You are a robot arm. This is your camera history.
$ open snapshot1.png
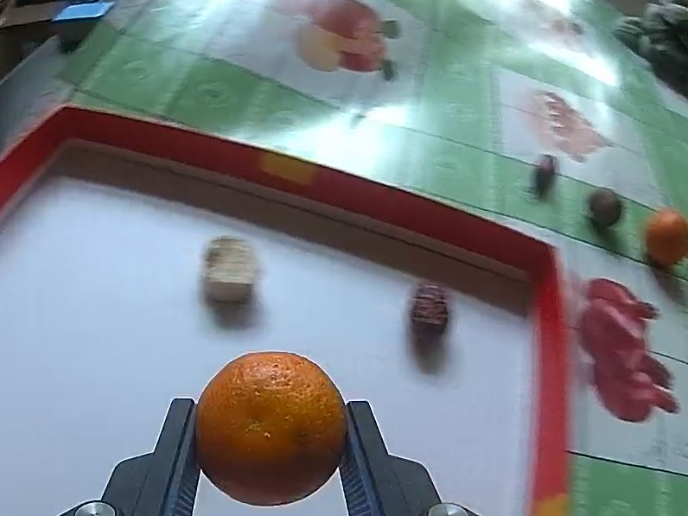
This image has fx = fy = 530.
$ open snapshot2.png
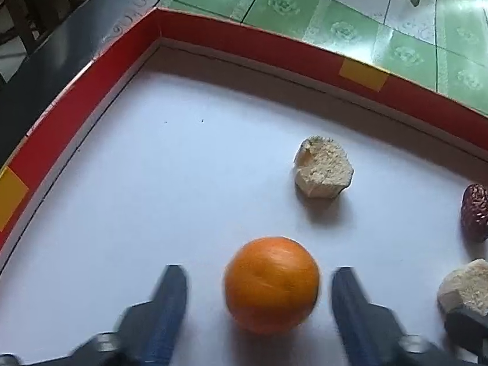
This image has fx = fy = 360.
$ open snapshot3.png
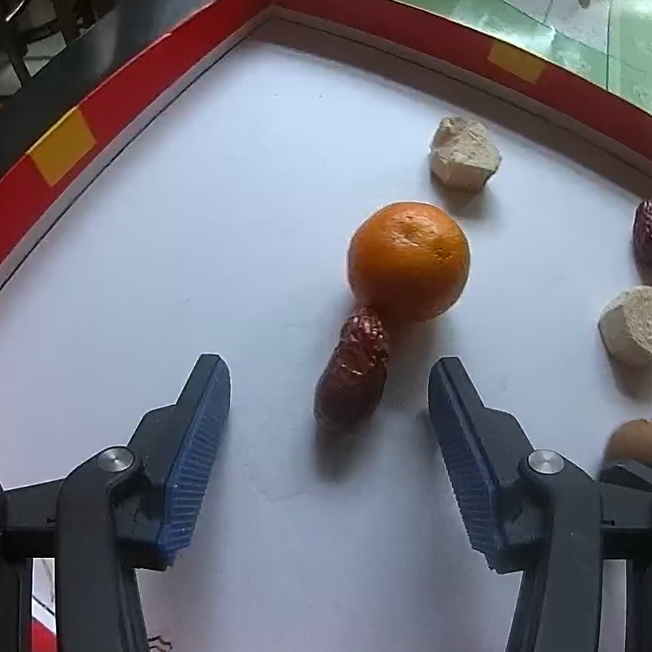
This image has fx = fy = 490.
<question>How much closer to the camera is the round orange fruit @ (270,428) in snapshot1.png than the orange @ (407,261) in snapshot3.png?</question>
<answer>2.1 cm</answer>
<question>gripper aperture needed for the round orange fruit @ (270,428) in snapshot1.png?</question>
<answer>about 3.1 cm</answer>
